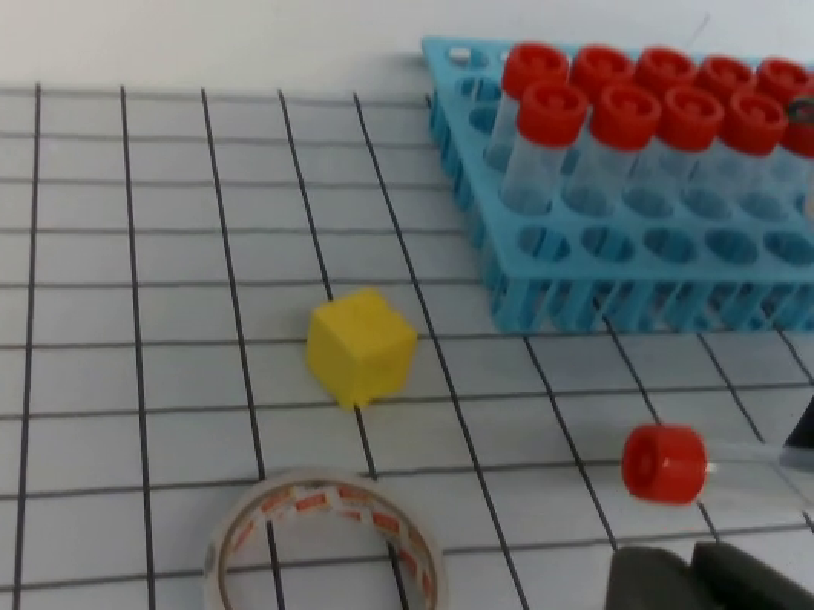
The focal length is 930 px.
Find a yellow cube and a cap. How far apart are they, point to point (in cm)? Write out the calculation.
Yellow cube: pixel (359, 344), depth ≈ 41.5 cm
Cap: pixel (666, 460), depth ≈ 38.5 cm
Offset in the image plane ≈ 13.4 cm
Depth offset = 41.5 - 38.5 = 3.0 cm
Distance = sqrt(offset in the image plane^2 + depth offset^2) = sqrt(13.4^2 + 3.0^2) = 13.7 cm
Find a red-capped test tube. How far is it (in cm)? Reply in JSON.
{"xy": [532, 62], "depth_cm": 44.5}
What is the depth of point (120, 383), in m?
0.429
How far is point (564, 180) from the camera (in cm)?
45.4
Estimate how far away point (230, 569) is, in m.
0.371
